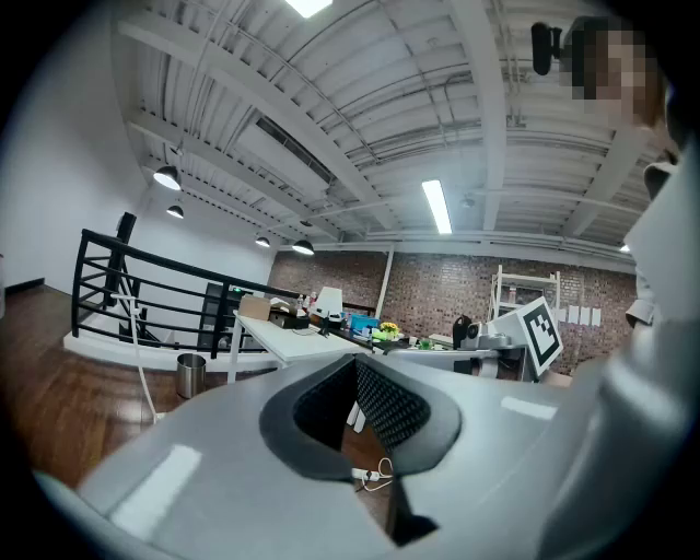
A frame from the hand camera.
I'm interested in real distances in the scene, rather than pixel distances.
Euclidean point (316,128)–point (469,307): 3.72 m
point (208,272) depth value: 1.29 m
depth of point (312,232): 5.70 m
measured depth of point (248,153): 2.03 m
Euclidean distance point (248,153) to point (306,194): 1.21 m
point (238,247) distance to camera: 5.74 m
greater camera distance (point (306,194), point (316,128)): point (306,194)
